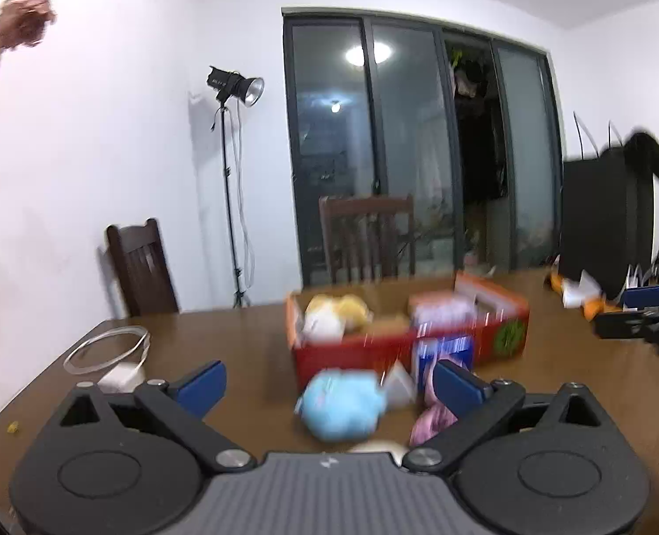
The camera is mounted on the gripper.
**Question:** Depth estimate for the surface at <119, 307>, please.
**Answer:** 0.82 m

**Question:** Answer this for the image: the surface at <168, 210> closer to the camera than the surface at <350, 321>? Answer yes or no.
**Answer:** no

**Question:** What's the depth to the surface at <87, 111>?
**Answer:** 0.62 m

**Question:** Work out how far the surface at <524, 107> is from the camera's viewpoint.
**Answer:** 2.17 m

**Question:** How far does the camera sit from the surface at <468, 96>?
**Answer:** 2.56 m

